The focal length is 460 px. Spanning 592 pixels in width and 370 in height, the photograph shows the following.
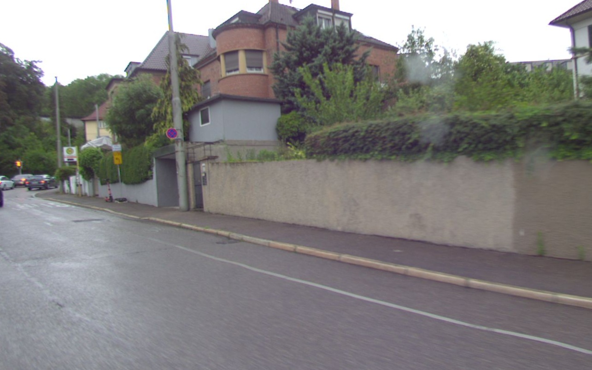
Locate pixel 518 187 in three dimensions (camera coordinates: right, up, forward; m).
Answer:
(4.14, -0.05, 8.19)

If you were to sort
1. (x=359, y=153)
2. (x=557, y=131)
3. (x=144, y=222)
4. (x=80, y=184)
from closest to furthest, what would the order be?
(x=557, y=131) → (x=359, y=153) → (x=144, y=222) → (x=80, y=184)

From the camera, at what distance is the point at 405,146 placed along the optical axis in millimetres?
9874

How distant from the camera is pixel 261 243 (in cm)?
1097

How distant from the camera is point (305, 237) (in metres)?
11.4

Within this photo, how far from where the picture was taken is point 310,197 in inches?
491

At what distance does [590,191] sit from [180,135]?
15026mm

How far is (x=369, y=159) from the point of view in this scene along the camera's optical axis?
35.1 ft

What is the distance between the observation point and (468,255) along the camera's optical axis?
8534 millimetres

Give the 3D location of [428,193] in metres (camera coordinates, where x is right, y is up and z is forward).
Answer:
(2.81, -0.17, 9.52)

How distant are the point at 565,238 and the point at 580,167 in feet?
4.07

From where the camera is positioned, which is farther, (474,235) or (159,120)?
(159,120)

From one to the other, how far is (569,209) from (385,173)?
3.89 metres

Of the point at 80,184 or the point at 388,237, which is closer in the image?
the point at 388,237

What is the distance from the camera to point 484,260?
8.12 metres

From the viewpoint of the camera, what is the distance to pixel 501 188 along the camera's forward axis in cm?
841

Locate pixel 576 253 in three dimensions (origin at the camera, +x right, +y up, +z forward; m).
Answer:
(4.85, -1.16, 7.56)

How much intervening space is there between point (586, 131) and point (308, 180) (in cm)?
694

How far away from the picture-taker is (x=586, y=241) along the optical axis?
743 cm

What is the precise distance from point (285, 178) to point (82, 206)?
57.8 feet

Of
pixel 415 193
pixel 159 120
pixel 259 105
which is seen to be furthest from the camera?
pixel 159 120

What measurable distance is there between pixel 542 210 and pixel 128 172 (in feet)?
68.9

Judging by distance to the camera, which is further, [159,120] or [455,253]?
[159,120]
